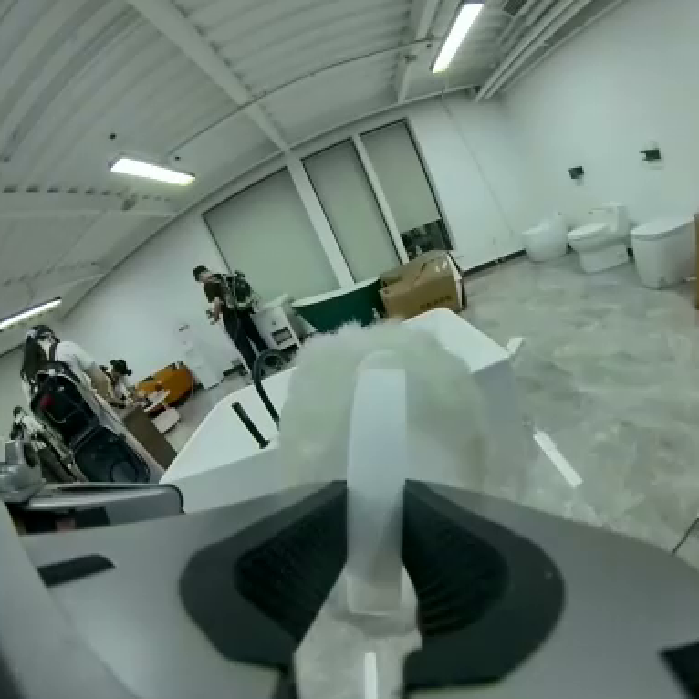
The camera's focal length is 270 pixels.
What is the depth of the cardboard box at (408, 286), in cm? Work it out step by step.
Actual size ≈ 86.0 cm
Edges: (382, 290), (459, 279)
Size in the image = √((459 - 382)² + (290 - 279)²) = 78 px
Distance = focal length · actual size / size in the image = 270 · 86.0 / 78 = 297.7 cm
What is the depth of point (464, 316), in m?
2.71
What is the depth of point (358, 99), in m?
3.03
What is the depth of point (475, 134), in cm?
339.3
